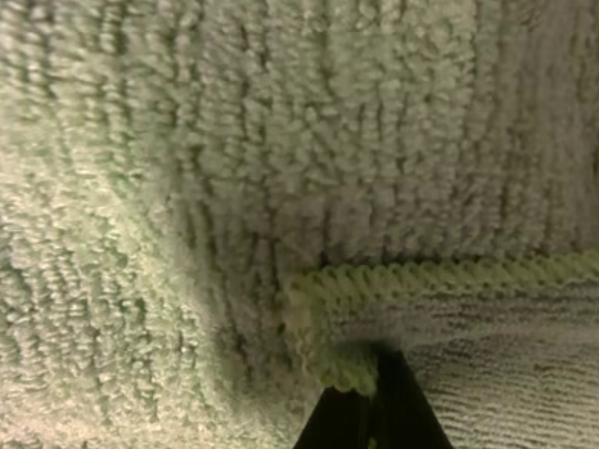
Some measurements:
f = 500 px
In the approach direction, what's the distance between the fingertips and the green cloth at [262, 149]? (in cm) ~0.7 cm
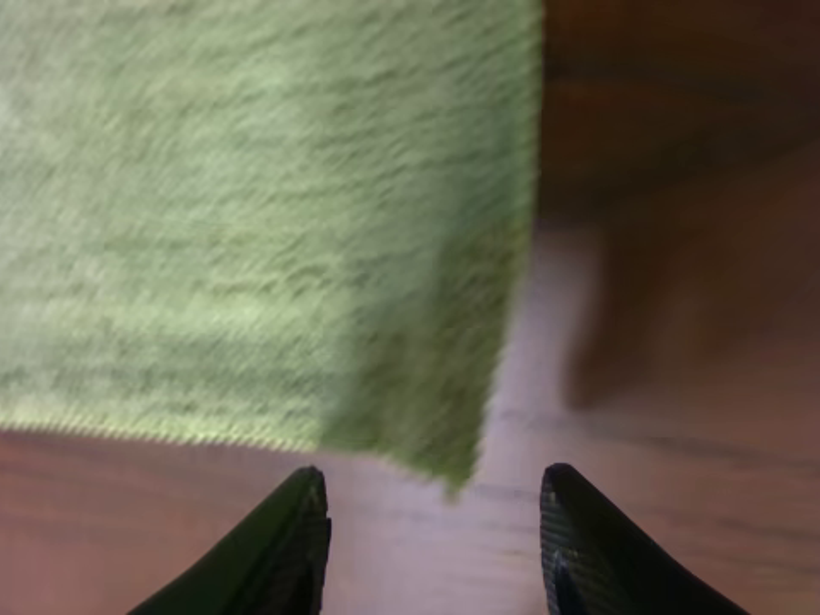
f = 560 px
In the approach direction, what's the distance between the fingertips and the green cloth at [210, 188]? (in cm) ~1.9 cm
